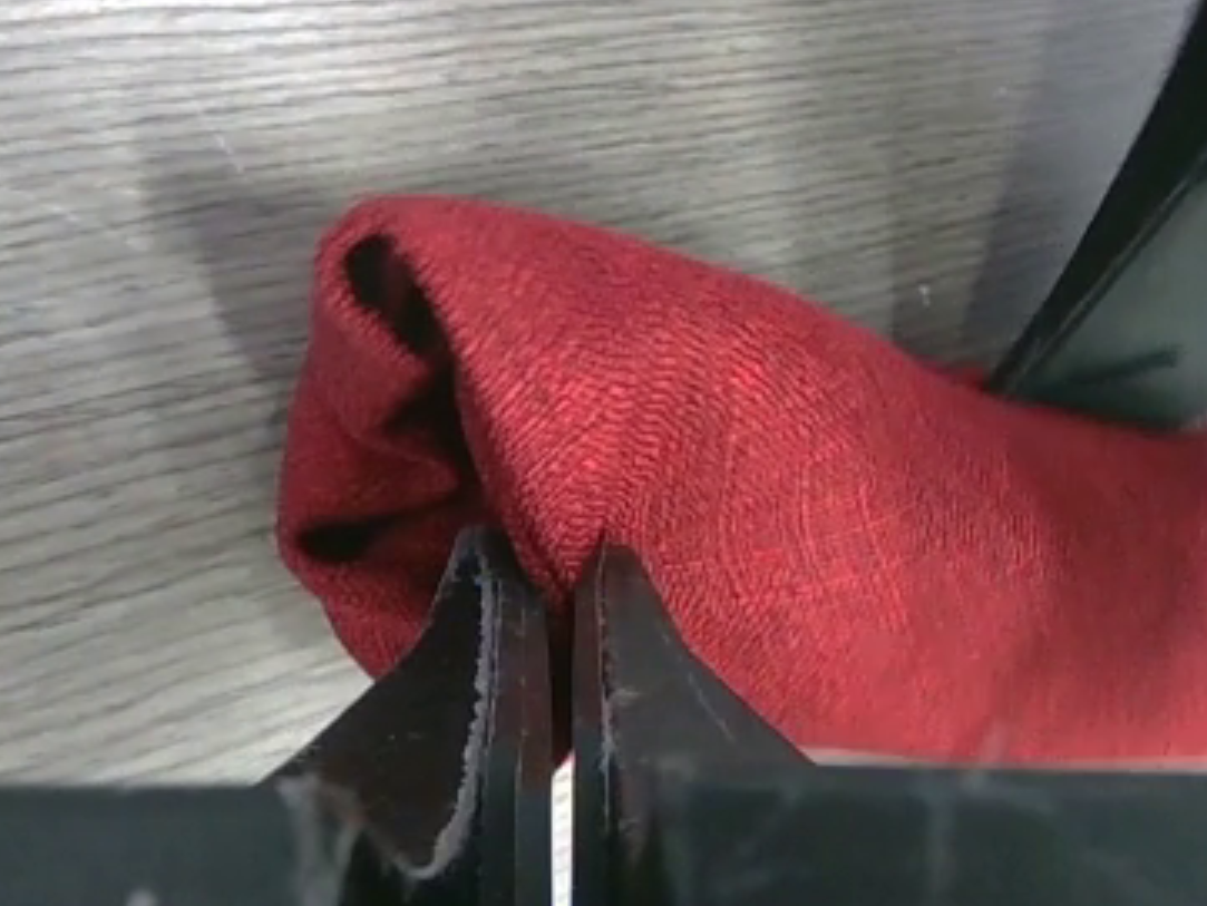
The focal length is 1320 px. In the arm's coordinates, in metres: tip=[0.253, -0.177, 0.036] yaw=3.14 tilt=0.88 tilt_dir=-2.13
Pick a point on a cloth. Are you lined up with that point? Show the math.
Cloth: pixel (927, 566)
Going straight down, the gripper lands at: (451, 529)
Error right in the image ~ 0.046 m
Error up in the image ~ -0.003 m
Image right, in the arm's axes = (cos(yaw), sin(yaw)) = (cos(3.14), sin(3.14)) = (-1.000, 0.002)
Image up, in the arm's axes = (-sin(yaw), cos(yaw)) = (-0.002, -1.000)
Move = error right * image right + error up * image up = 0.046 * (-1.000, 0.002) + (-0.003) * (-0.002, -1.000) = (-0.046, 0.003) m
Goal = tip + move = (0.253, -0.177) + (-0.046, 0.003) = (0.207, -0.174) m
Length of the move = sqrt((-0.046)**2 + 0.003**2) = 0.046 m
Lined up (within 0.02 m)? 0.046 >= 0.02, so no
